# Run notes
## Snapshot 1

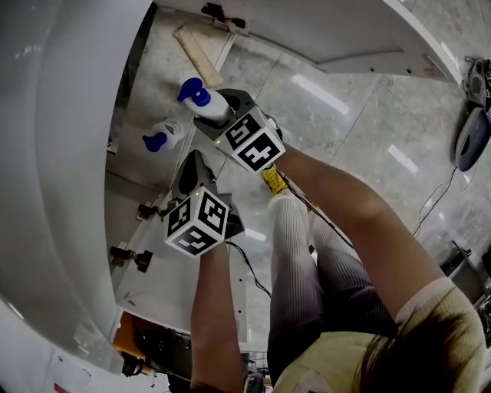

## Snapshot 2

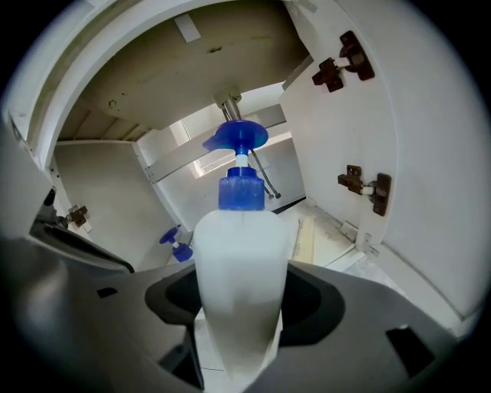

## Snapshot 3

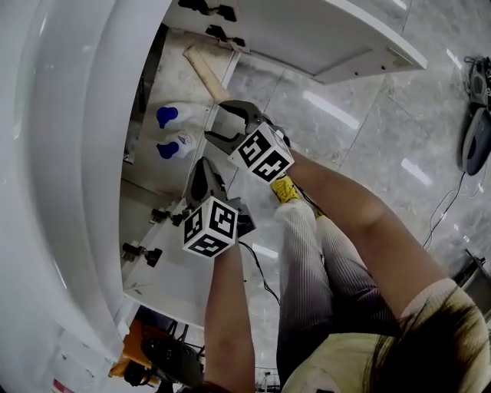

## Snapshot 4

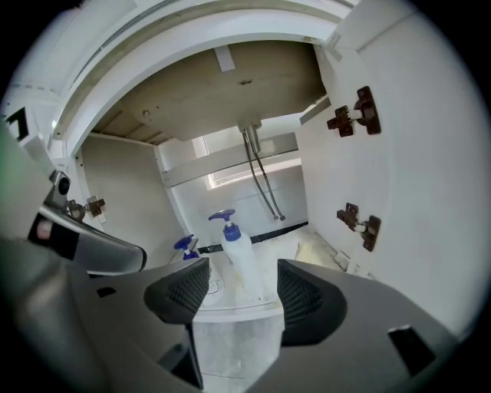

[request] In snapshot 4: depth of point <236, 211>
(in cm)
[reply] It's roughly 62.8 cm from the lens.
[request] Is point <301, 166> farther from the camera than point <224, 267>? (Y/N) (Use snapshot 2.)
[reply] Y
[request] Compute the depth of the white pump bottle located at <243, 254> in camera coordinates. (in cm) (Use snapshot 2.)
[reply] Around 6.3 cm.
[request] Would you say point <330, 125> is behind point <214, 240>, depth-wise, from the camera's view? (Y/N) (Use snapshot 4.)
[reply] N
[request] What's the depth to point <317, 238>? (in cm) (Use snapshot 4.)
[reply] Maybe 32.3 cm.
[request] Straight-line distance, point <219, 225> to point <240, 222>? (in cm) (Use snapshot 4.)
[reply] Somewhere around 12.8 cm.
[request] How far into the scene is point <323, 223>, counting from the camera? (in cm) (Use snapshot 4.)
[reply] That's 29.6 cm.
